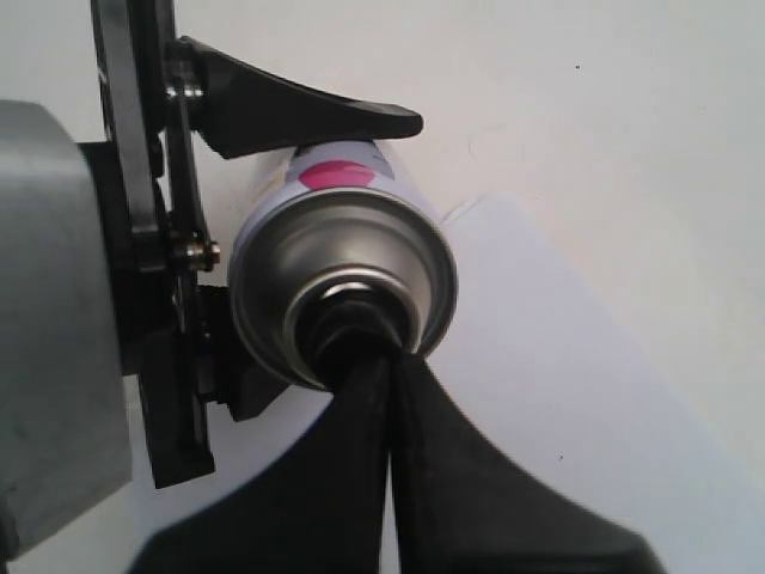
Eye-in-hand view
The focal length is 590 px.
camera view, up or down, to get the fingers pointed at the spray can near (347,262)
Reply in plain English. In the gripper's camera frame, the direction toward the spray can near (347,262) is up.
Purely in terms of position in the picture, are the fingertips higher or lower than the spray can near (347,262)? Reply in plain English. The fingertips are lower in the picture.
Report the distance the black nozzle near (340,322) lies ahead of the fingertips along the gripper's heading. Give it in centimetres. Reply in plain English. The forward distance from the fingertips along the approach axis to the black nozzle near (340,322) is 2.1 centimetres.
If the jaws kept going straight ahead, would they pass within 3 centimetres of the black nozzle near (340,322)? yes
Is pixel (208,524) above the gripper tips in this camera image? No.
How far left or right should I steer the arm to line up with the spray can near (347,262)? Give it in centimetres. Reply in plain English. The side-to-side move that centers the gripper on the spray can near (347,262) is 1.0 centimetres to the left.
